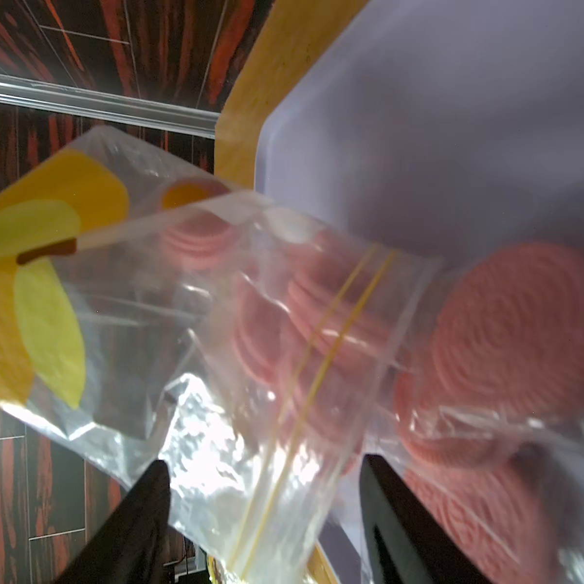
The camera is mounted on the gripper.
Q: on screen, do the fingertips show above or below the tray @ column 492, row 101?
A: Below
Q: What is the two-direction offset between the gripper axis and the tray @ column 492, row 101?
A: 7.6 cm right; 9.2 cm up
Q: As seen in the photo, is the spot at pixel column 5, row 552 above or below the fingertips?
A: Below
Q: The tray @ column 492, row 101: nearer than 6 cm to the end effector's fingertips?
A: No
